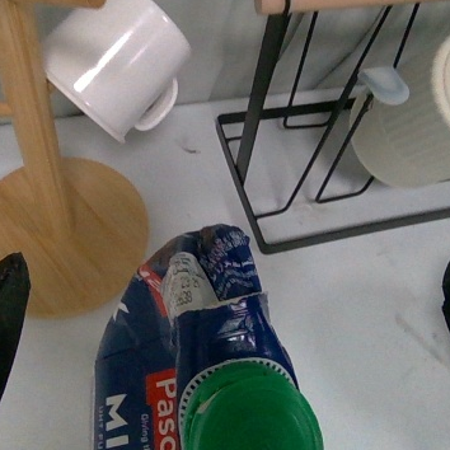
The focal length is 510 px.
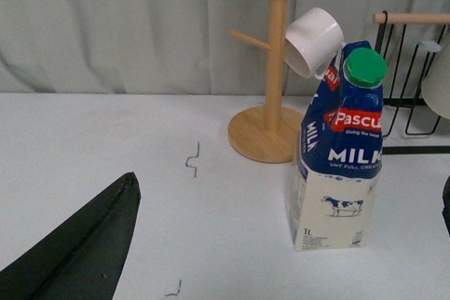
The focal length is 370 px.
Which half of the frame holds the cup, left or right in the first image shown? left
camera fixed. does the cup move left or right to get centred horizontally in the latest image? left
